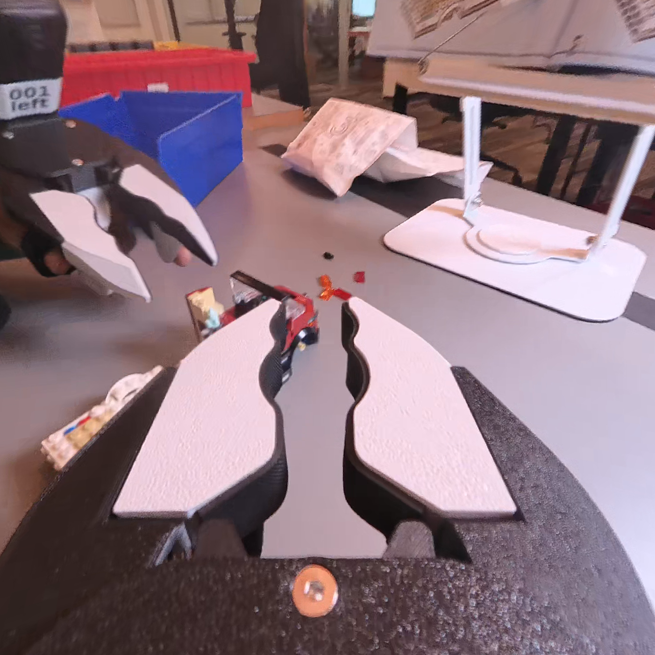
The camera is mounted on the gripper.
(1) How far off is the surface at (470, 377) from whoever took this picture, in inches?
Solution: About 3.7 inches
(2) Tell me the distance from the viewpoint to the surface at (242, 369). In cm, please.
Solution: About 9.3 centimetres
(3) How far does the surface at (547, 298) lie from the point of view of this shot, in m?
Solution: About 0.333 metres
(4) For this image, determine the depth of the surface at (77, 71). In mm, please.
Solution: About 662 millimetres
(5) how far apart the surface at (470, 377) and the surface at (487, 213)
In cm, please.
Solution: About 43.2 centimetres
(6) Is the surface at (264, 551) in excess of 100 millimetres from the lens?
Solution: Yep
